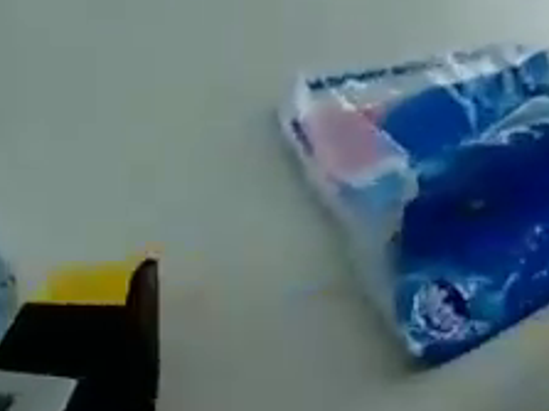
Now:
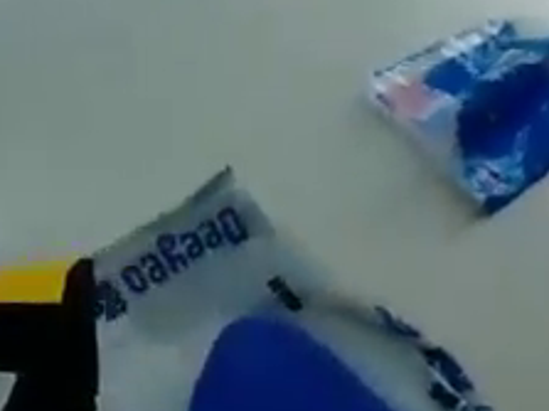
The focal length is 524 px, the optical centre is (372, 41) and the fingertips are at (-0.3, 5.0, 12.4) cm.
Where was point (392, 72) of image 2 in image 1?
[338, 88]
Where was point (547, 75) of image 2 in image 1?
out of view
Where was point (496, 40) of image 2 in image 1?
[516, 76]
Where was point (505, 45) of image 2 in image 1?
[531, 88]
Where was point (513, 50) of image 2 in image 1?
[543, 99]
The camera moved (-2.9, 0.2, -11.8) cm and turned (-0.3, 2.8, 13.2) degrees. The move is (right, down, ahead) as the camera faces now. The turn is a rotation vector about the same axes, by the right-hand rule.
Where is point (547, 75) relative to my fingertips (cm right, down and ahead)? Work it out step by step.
Match in image 1: out of view, so can't triangulate
Depth by eye: about 32.3 cm
Right of the camera: about 11.2 cm
Down from the camera: about 2.1 cm
Offset = (right, down, depth) - fingertips = (11.2, 2.1, 32.3) - (-0.3, 5.0, 12.4) = (11.5, -2.9, 19.9) cm
Is that point where the fingertips would close? no
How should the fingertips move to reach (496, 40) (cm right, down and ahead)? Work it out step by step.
Match in image 1: (516, 76)
Lens distortion: small
Corrected for the turn = (516, 76) rotated by (0.3, -2.8, -13.2) degrees = (493, 42)
Parallax in x = 493 - 496 = -3 px, too small to triangulate
Depth by eye: about 34.8 cm
Right of the camera = (x - centre x) * depth / focal length = (496 - 372) * 34.8 / 524 = 8.2 cm
Down from the camera = (y - centre y) * depth / focal length = (40 - 41) * 34.8 / 524 = -0.1 cm
Offset = (right, down, depth) - fingertips = (8.2, -0.1, 34.8) - (-0.3, 5.0, 12.4) = (8.5, -5.1, 22.4) cm
Is that point where the fingertips would close? no
